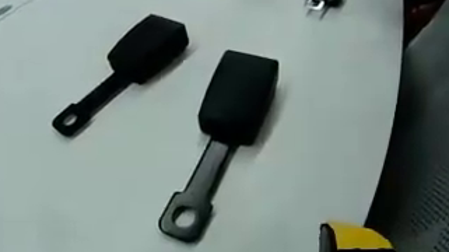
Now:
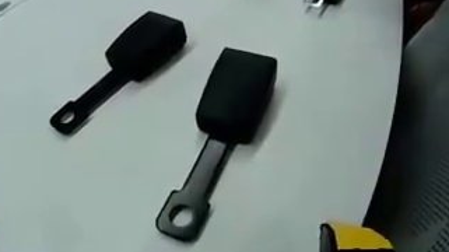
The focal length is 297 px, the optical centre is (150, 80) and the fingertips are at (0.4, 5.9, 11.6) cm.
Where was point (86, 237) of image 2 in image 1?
[82, 240]
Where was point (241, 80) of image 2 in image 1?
[243, 82]
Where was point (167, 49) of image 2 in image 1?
[168, 52]
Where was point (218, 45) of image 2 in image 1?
[220, 48]
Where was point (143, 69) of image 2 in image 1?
[145, 71]
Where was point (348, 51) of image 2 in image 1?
[346, 56]
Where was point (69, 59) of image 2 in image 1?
[70, 61]
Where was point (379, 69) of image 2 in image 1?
[380, 71]
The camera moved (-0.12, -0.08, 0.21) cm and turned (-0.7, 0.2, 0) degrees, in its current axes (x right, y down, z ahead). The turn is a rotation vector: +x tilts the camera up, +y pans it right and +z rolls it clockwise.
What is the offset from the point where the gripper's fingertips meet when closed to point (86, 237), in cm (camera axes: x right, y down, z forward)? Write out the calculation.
Match in image 1: (82, 240)
Lens distortion: too large to triangulate
Depth ≈ 17.6 cm
Right of the camera ≈ -4.3 cm
Down from the camera ≈ 10.5 cm
From the fingertips = (right, down, depth) - fingertips = (-4.3, 10.5, 17.6) - (0.4, 5.9, 11.6) = (-4.7, 4.6, 6.0) cm
If I closed now, would that point be between the fingertips? no
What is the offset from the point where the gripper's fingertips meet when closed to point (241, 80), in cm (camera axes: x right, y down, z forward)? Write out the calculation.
Match in image 1: (243, 82)
Lens distortion: small
Corrected for the turn = (243, 82) rotated by (0.7, -0.2, 0) degrees = (242, 78)
Disparity in y = 78 - 80 = -2 px, too small to triangulate
Depth ≈ 21.6 cm
Right of the camera ≈ 6.9 cm
Down from the camera ≈ 0.0 cm
From the fingertips = (right, down, depth) - fingertips = (6.9, 0.0, 21.6) - (0.4, 5.9, 11.6) = (6.5, -5.9, 10.0) cm
If I closed now, would that point be between the fingertips? no
